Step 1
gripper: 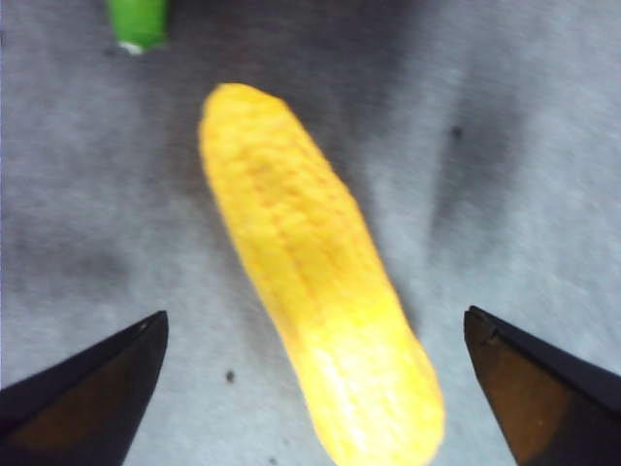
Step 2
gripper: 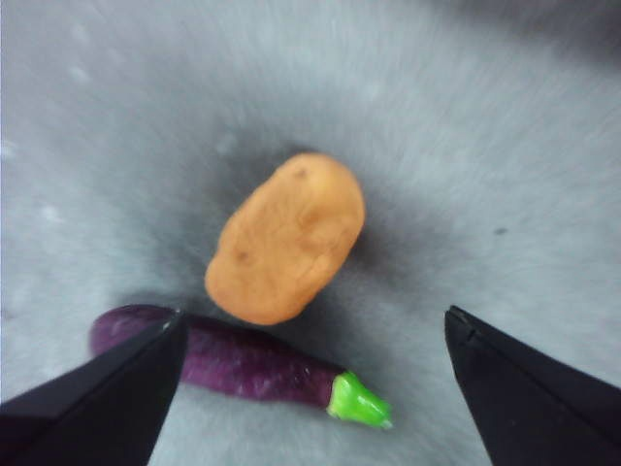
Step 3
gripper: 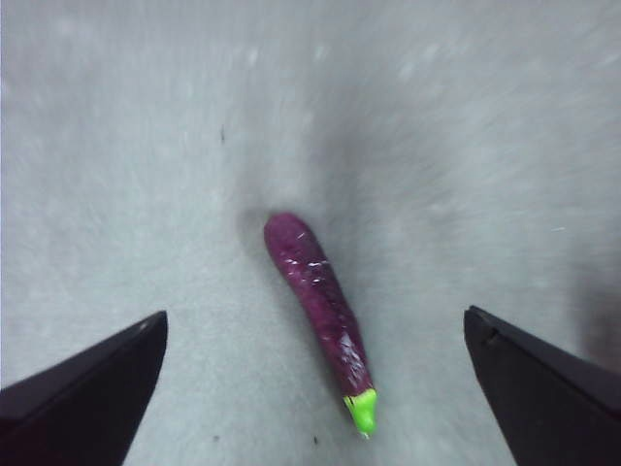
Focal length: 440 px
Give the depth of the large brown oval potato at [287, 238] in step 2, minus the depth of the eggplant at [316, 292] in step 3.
-10.5 cm
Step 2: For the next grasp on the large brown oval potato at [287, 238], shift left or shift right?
left
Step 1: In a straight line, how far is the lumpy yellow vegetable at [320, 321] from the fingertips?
1.1 cm
